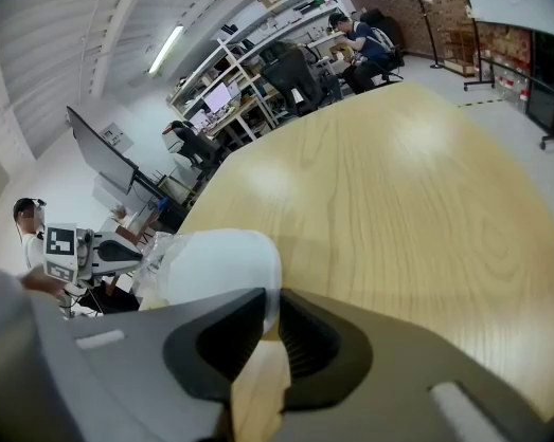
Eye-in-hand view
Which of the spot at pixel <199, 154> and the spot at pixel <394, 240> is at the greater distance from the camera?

spot at pixel <199, 154>

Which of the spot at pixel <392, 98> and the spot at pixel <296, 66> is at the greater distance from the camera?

spot at pixel <296, 66>

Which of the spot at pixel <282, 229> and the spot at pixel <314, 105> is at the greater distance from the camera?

spot at pixel <314, 105>

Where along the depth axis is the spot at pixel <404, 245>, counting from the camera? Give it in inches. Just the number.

4.3

